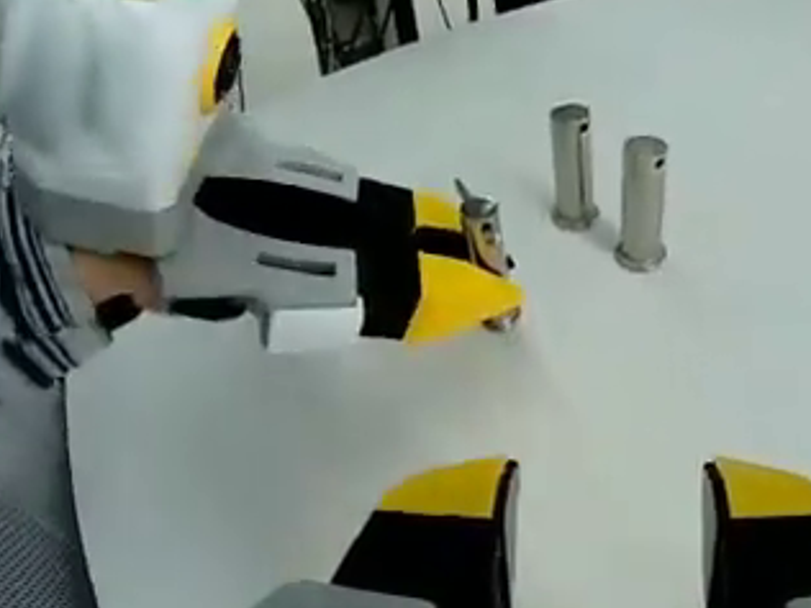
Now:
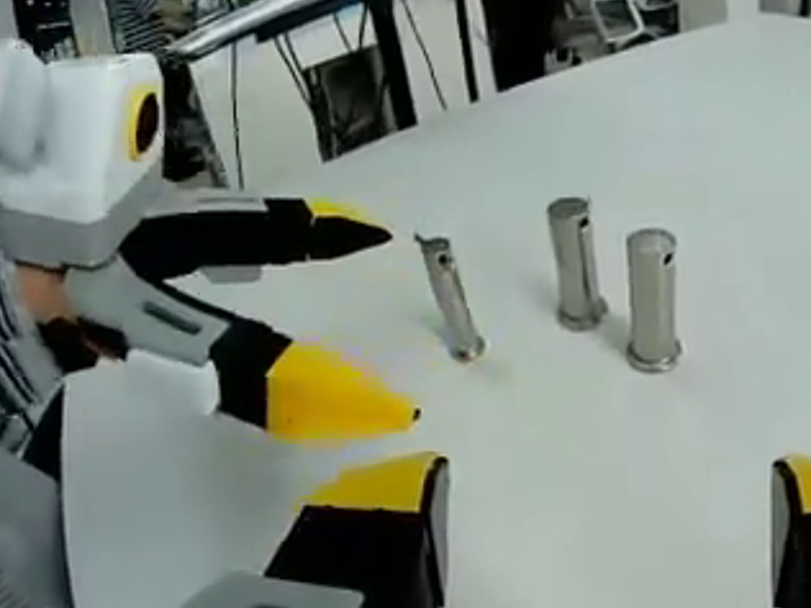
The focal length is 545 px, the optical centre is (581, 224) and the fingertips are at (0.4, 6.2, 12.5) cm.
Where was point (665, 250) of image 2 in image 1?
[658, 155]
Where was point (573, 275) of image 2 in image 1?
[570, 178]
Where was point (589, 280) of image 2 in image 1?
[584, 183]
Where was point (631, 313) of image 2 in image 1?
[622, 216]
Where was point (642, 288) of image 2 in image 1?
[634, 192]
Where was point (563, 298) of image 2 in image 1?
[559, 199]
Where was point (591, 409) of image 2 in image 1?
[580, 306]
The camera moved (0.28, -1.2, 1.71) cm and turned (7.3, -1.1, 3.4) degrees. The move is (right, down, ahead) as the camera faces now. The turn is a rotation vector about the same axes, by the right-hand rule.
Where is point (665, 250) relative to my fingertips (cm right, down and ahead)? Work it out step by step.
Same point in image 1: (658, 155)
Lens distortion: small
Corrected for the turn = (658, 155) rotated by (-7.3, 1.1, -3.4) degrees = (666, 220)
Disparity in y = 220 − 250 = -30 px
Pixels from centre = 220 − 224 = -4 px
Depth = (focal length × move down − pixels from centre × move ahead) ÷ disparity = (545 × (-1.2) − (-4) × 1.71) ÷ (-30) = (-654 − (-6.84)) ÷ (-30) = -647.16 ÷ (-30) = 21.6 cm
Right of the camera = (x − centre x) × depth ÷ focal length = (665 − 581) × 21.6 ÷ 545 = 3.3 cm
Down from the camera = (y − centre y) × depth ÷ focal length = (250 − 224) × 21.6 ÷ 545 = 1.0 cm
From the fingertips = (right, down, depth) − fingertips = (3.3, 1.0, 21.6) − (0.4, 6.2, 12.5) = (2.9, -5.2, 9.1) cm
If I closed now, would that point be between the fingertips? no
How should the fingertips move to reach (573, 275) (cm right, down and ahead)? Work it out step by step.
Same point in image 1: (570, 178)
Lens distortion: small
Corrected for the turn = (570, 178) rotated by (-7.3, 1.1, -3.4) degrees = (580, 248)
Disparity in y = 248 − 275 = -27 px
Pixels from centre = 248 − 224 = 24 px
Depth = (focal length × move down − pixels from centre × move ahead) ÷ disparity = (545 × (-1.2) − 24 × 1.71) ÷ (-27) = (-654 − 41.04) ÷ (-27) = -695.04 ÷ (-27) = 25.7 cm
Right of the camera = (x − centre x) × depth ÷ focal length = (573 − 581) × 25.7 ÷ 545 = -0.4 cm
Down from the camera = (y − centre y) × depth ÷ focal length = (275 − 224) × 25.7 ÷ 545 = 2.4 cm
From the fingertips = (right, down, depth) − fingertips = (-0.4, 2.4, 25.7) − (0.4, 6.2, 12.5) = (-0.8, -3.8, 13.2) cm
If I closed now, would that point be between the fingertips? no
